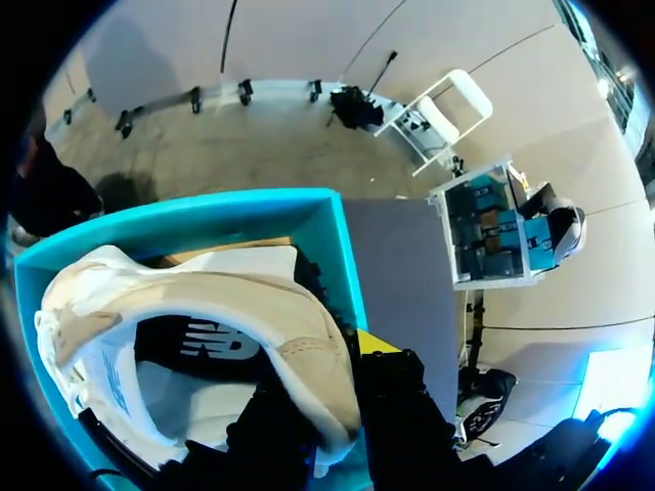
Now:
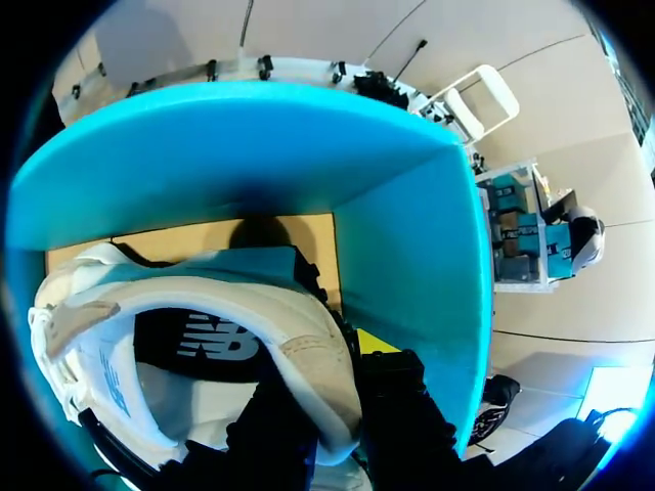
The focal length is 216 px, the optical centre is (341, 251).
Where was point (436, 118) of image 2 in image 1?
[413, 126]
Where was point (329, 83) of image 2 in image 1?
[306, 102]
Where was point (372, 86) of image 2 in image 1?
[346, 102]
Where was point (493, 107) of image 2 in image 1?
[467, 110]
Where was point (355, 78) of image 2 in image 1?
[331, 94]
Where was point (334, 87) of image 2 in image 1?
[310, 107]
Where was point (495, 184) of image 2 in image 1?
[473, 185]
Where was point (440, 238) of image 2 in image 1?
[329, 252]
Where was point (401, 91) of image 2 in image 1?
[376, 104]
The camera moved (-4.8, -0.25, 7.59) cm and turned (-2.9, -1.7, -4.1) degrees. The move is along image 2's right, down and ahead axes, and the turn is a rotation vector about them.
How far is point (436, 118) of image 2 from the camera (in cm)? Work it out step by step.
Same point in image 1: (413, 126)
Lens distortion: too large to triangulate
Depth ≈ 151.6 cm
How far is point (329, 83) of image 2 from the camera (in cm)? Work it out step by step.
Same point in image 1: (306, 102)
Lens distortion: too large to triangulate
Depth ≈ 109.0 cm
